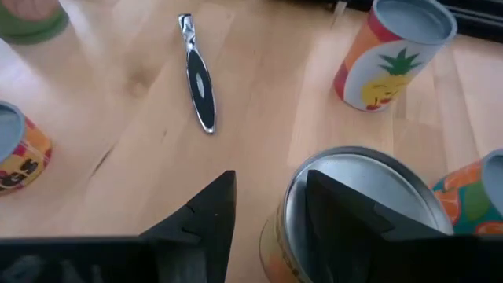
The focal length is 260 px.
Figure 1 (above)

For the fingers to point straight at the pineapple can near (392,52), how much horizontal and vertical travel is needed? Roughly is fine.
4 inches right, then 2 inches up
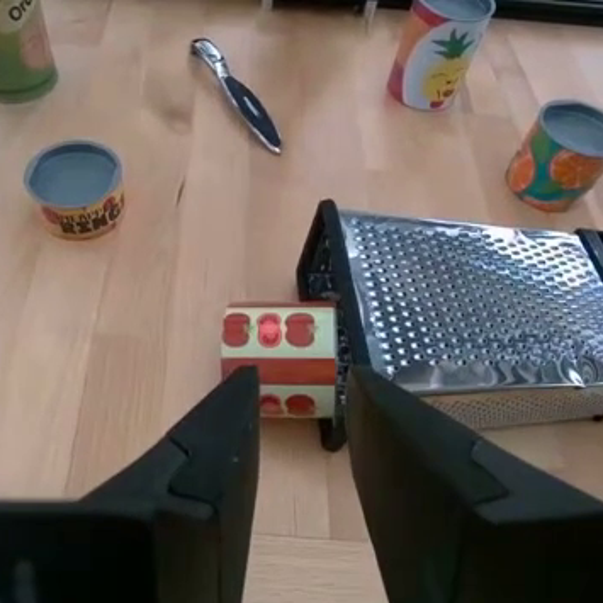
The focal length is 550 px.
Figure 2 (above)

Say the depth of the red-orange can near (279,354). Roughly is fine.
11 inches
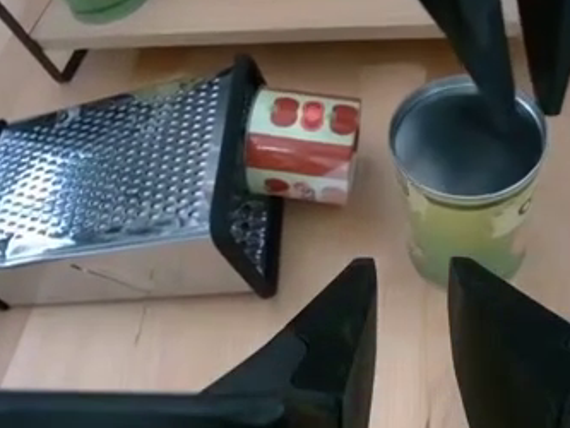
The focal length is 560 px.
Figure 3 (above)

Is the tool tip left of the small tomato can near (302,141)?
nope
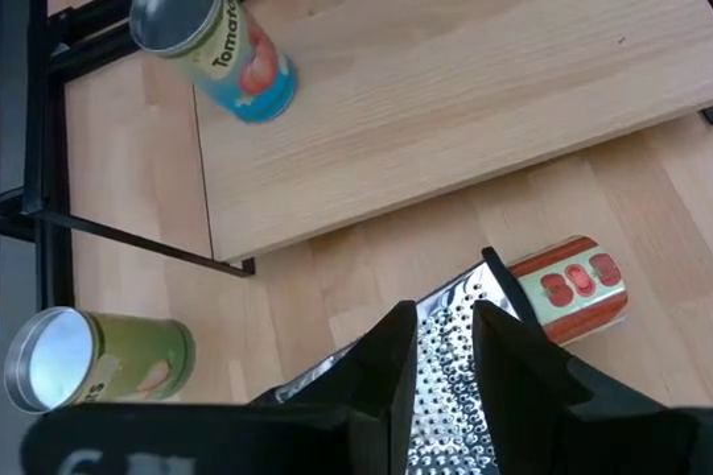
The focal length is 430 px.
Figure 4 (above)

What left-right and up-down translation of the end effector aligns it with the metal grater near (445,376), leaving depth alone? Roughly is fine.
1 inch right, then 4 inches down
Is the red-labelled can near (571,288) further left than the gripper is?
nope
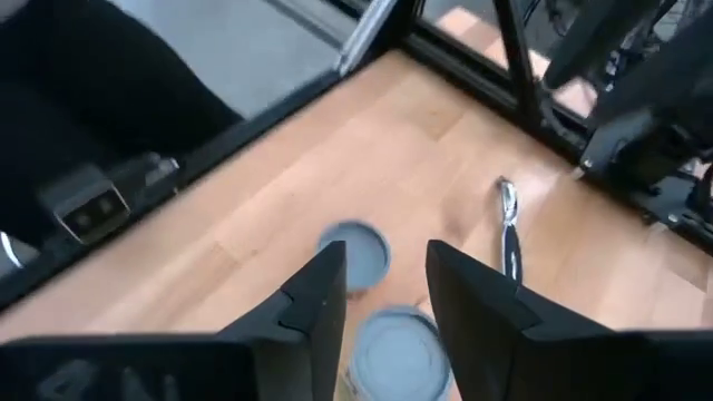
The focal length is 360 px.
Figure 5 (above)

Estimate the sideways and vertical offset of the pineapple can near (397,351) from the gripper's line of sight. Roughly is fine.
1 inch right, then 4 inches down
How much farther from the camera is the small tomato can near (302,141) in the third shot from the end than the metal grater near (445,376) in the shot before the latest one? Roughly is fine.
2 inches
